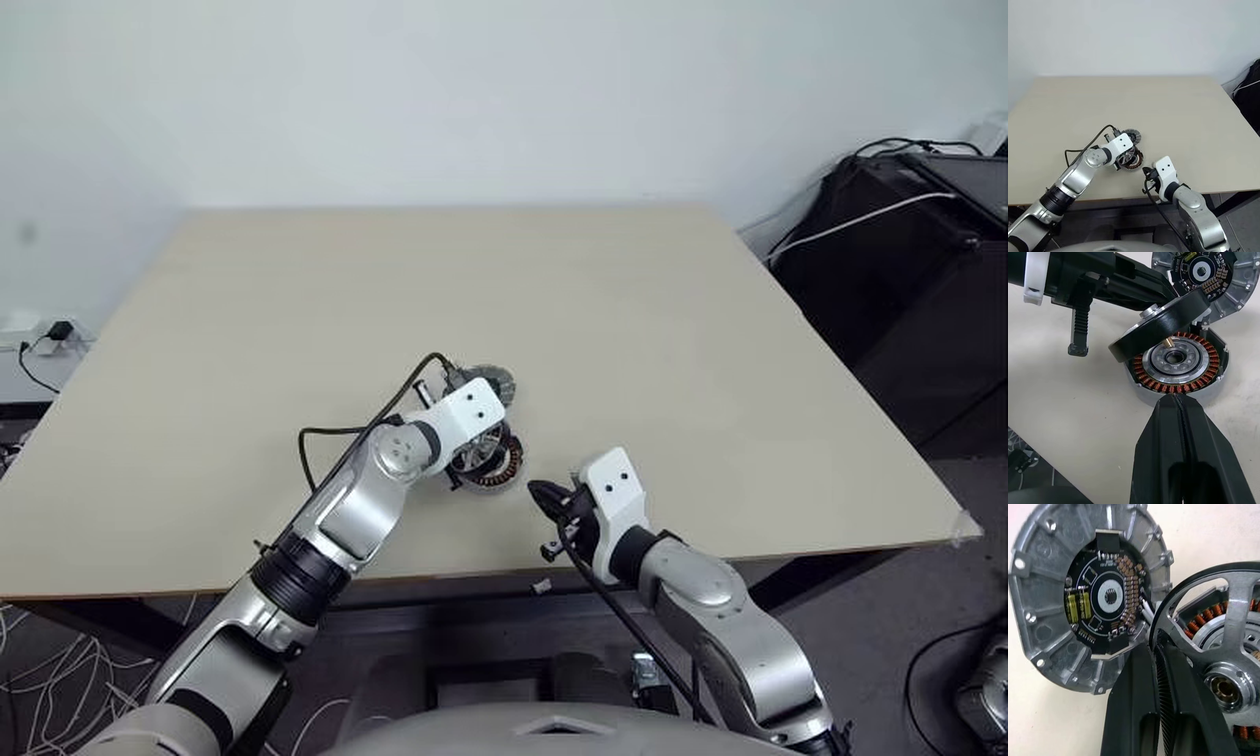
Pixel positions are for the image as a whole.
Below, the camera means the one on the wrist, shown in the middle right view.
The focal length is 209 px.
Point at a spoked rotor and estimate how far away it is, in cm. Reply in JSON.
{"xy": [1159, 322], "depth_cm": 13.2}
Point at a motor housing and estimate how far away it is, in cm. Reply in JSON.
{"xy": [1177, 364], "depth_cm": 18.6}
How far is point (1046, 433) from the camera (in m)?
0.184
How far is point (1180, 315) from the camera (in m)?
0.134
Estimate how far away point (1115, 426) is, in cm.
18.1
